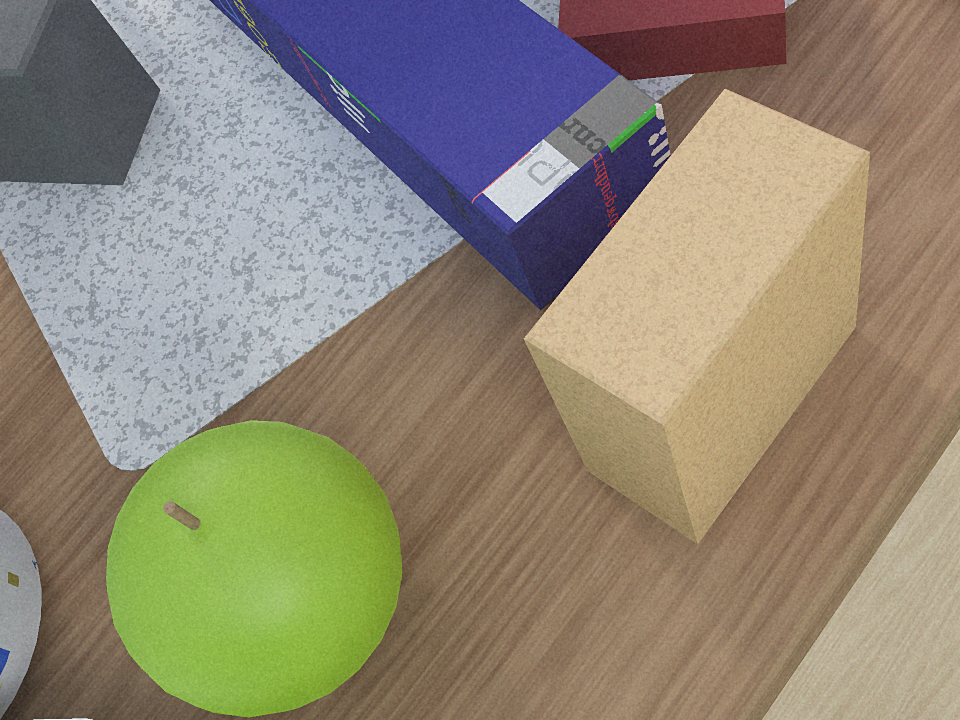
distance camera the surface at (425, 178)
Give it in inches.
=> About 11.3 inches.
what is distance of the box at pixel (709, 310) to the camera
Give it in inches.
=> About 7.7 inches.
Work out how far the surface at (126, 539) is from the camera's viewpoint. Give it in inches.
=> About 8.9 inches.
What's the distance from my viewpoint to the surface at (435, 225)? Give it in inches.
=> About 12.1 inches.
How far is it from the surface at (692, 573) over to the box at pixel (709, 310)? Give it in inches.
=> About 3.0 inches.
